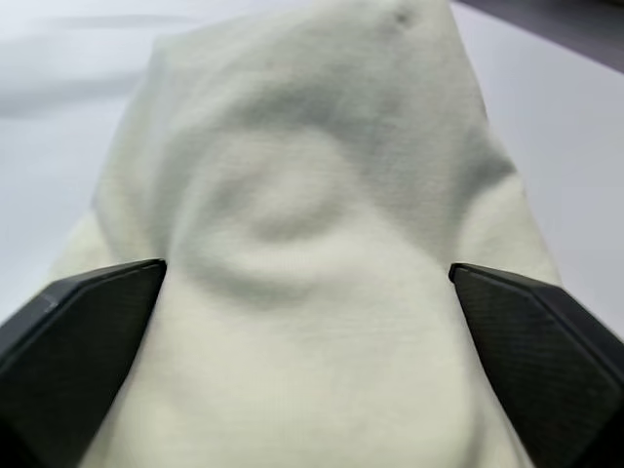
From where this photo was taken, how far away is the point at (385, 263)?
(A) 85 mm (B) 141 mm (C) 31 mm (D) 51 mm
-> A
From where this photo was taken, how far away is the point at (408, 288)?
(A) 171 mm (B) 356 mm (C) 83 mm
-> C
From where this photo was taken, how far away is the point at (196, 117)?
(A) 418 mm (B) 43 mm (C) 195 mm (D) 91 mm
-> D
From where this photo was taken, how far away is the point at (424, 125)?
(A) 99 mm (B) 39 mm (C) 62 mm (D) 25 mm
-> A
From where this photo was taken, how far away is the point at (376, 142)?
(A) 96 mm (B) 46 mm (C) 22 mm (D) 11 mm
-> A
From where this photo was taken, how far away is the point at (305, 256)?
(A) 147 mm (B) 83 mm (C) 27 mm (D) 47 mm
-> B
What's the z-distance of the point at (392, 450) from the camera?
(A) 23 mm (B) 63 mm (C) 38 mm
-> B
